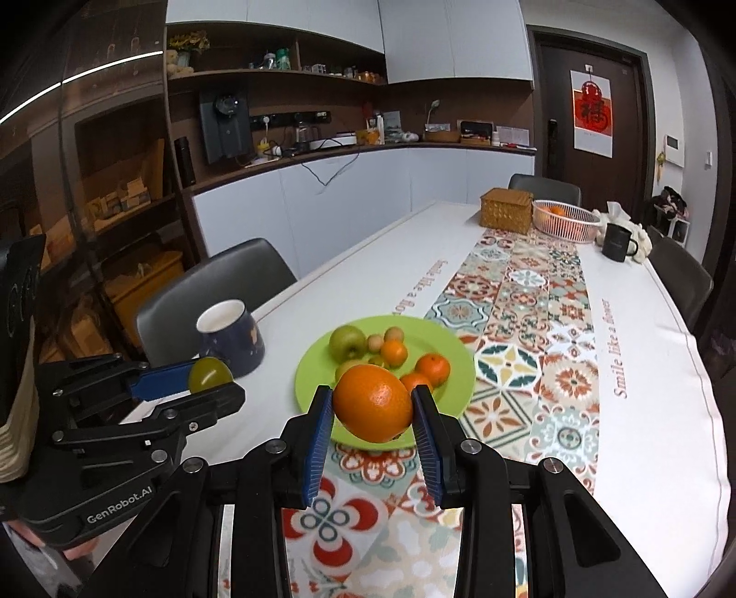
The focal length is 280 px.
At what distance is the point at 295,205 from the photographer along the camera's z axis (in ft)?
3.71

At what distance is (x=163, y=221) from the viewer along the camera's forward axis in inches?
45.46

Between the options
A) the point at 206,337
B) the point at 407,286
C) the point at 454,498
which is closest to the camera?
the point at 454,498

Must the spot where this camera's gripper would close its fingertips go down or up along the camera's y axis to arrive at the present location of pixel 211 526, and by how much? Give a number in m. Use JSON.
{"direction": "down", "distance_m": 0.019}

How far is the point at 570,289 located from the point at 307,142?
1.47 metres

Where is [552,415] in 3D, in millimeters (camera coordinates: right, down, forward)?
(211, 116, 270)

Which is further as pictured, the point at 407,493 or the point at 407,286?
the point at 407,286

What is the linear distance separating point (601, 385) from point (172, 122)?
1.67m

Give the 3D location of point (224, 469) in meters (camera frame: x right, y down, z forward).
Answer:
(-0.044, 0.046, 0.068)

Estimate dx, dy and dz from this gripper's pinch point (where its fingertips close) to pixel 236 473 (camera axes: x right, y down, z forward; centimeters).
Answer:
(-4.1, 1.0, -6.1)

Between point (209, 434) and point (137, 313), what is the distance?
0.906 feet

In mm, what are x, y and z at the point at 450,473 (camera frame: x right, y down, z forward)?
(22, 44, 68)

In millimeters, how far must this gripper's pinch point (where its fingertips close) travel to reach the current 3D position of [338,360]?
239

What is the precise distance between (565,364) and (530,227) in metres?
0.64

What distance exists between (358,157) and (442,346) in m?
1.35

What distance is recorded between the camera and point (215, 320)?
373 mm

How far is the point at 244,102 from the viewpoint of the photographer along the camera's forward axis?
1.02 m

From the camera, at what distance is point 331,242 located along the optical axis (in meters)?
1.40

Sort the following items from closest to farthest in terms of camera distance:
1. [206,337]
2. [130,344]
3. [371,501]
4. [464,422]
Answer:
[371,501] → [464,422] → [206,337] → [130,344]

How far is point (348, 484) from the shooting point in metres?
0.24

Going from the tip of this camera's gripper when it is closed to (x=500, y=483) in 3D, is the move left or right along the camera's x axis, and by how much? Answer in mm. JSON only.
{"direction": "right", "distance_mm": 32}

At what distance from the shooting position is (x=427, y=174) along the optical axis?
182.7 cm

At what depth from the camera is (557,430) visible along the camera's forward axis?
0.829ft

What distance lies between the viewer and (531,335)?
0.39 meters

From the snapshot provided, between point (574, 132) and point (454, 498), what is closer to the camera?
point (454, 498)

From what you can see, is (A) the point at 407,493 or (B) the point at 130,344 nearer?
(A) the point at 407,493

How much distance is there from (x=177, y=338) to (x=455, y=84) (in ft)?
7.37
